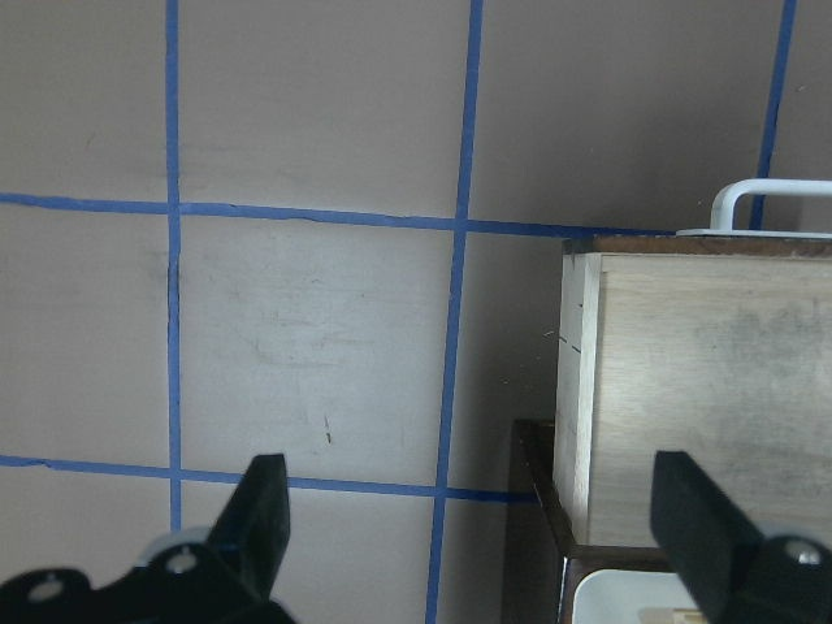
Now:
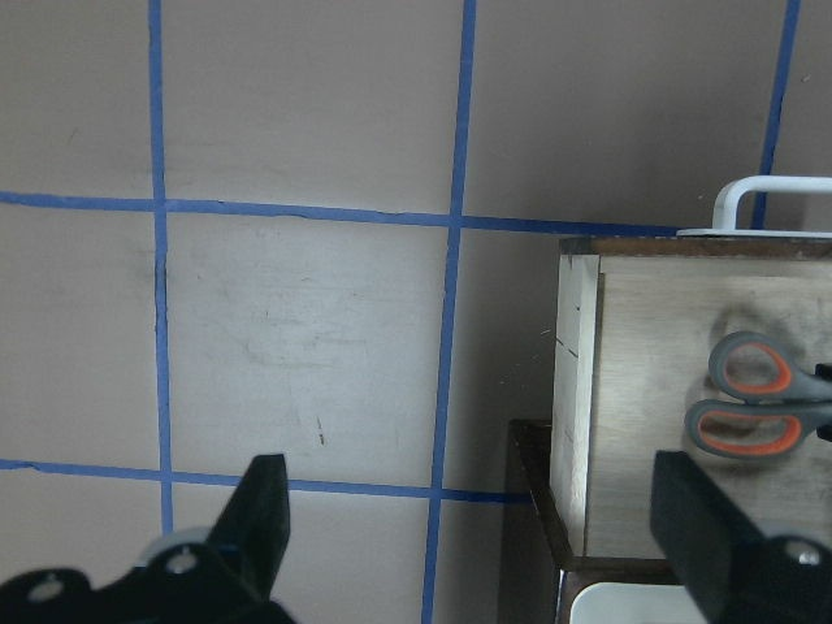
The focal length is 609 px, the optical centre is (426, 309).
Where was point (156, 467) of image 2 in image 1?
[166, 465]
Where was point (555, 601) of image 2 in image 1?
[559, 588]
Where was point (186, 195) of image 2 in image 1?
[199, 199]
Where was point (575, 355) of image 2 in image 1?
[578, 351]
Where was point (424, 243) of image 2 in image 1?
[430, 246]
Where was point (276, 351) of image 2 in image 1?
[285, 351]
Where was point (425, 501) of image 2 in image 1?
[430, 499]
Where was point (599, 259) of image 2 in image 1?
[602, 257]
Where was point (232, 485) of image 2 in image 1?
[235, 484]
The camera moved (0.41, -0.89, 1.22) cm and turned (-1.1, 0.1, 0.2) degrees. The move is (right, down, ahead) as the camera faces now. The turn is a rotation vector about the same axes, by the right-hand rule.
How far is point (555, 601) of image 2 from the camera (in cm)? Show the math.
Match in image 1: (559, 588)
Lens distortion: small
Corrected for the turn = (559, 588) rotated by (1.1, -0.1, -0.2) degrees = (558, 573)
Shift in y = 573 - 601 = -28 px
Pixels from centre = 573 - 309 = 264 px
Depth = (focal length · move down - pixels from centre · move ahead) / shift = (609 · (-0.89) - 264 · 1.22) / (-28) = (-542.01 - 322.08) / (-28) = -864.09 / (-28) = 30.9 cm
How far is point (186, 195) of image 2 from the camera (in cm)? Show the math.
Match in image 1: (199, 199)
Lens distortion: small
Corrected for the turn = (199, 199) rotated by (1.1, -0.1, -0.2) degrees = (197, 188)
Shift in x = 197 - 186 = 11 px
Pixels from centre = 197 - 426 = -229 px
Depth = (focal length · move right - pixels from centre · move ahead) / shift = (609 · 0.41 - (-229) · 1.22) / 11 = (249.69 - (-279.38)) / 11 = 529.07 / 11 = 48.1 cm
